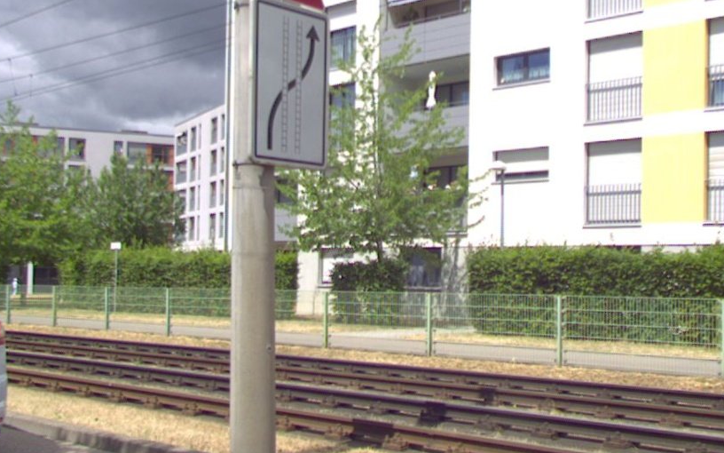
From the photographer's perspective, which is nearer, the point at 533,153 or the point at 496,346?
the point at 496,346

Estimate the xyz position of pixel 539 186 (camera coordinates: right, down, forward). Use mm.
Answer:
(4986, -1084, 24948)

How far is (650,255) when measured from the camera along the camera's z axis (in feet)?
60.5

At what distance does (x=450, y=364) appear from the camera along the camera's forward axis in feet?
48.3

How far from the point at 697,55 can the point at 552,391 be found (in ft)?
43.6

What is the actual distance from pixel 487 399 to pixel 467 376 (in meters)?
2.06

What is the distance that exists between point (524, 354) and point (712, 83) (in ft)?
32.8

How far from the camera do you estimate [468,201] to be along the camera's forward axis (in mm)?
22843

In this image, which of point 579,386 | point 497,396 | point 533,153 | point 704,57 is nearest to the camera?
point 497,396

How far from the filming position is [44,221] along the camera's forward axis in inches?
1285

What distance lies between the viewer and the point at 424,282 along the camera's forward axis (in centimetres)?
2770

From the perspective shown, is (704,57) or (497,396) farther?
(704,57)

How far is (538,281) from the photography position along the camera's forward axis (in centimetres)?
1977

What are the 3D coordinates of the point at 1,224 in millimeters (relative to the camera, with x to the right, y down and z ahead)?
(-12762, -82, 31284)

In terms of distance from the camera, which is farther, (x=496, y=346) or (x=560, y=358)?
(x=496, y=346)

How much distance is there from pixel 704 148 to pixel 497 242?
5.78 meters

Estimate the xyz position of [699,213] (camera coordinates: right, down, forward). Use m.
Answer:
(8.34, -0.30, 21.87)

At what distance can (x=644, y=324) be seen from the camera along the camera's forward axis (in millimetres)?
18308

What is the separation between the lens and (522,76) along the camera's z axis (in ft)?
84.0

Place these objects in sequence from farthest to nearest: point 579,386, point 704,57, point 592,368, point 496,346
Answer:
point 704,57 → point 496,346 → point 592,368 → point 579,386

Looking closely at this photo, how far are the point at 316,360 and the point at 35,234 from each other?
700 inches

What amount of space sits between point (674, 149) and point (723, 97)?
166 centimetres

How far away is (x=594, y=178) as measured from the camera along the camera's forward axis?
2399cm
